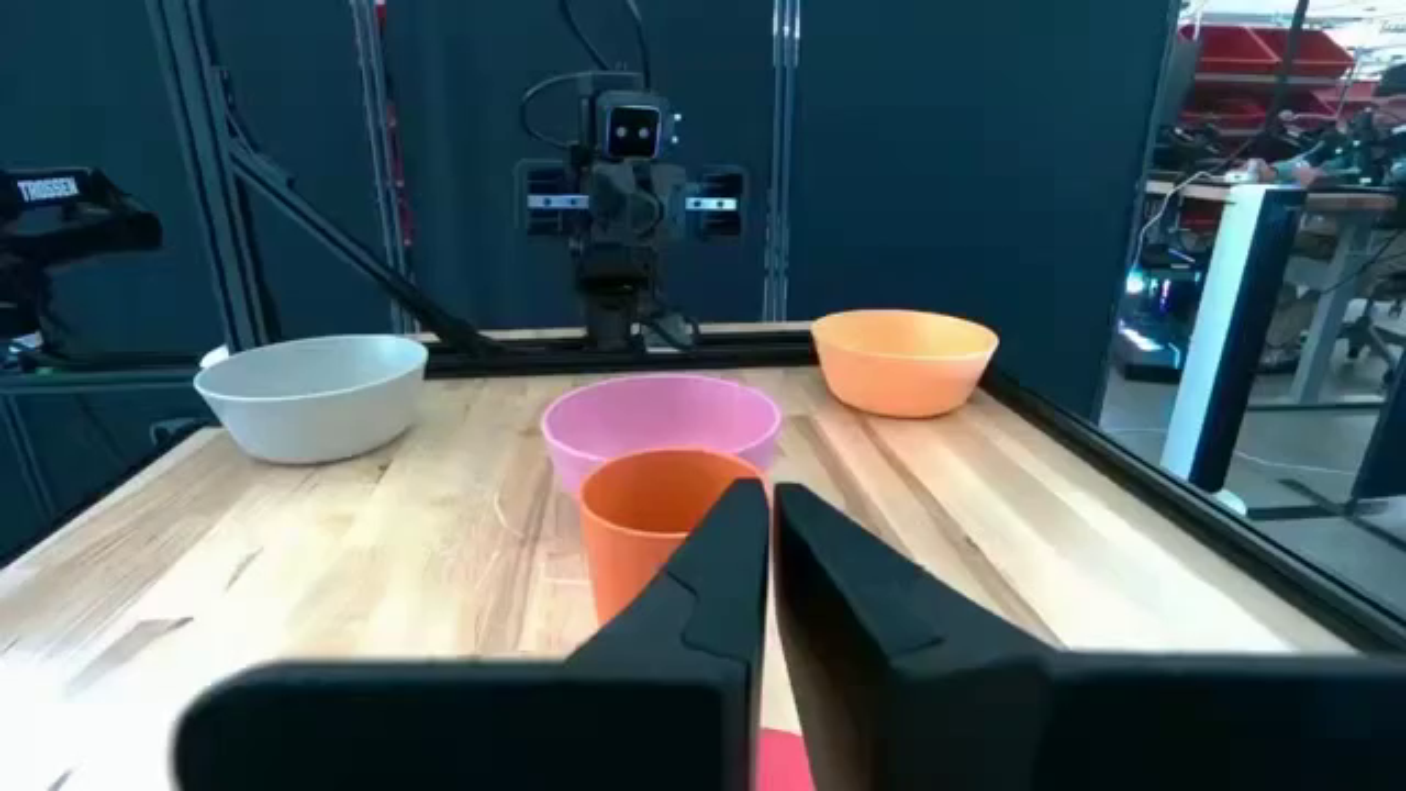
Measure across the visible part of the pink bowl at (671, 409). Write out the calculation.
Real size ≈ 15.0 cm
Edge pixels: (549, 441), (778, 412)
Size in pixels = sqrt((778 - 549)^2 + (441 - 412)^2) = 231 px
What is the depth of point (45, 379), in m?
0.665
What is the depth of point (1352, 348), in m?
2.743
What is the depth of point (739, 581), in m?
0.072
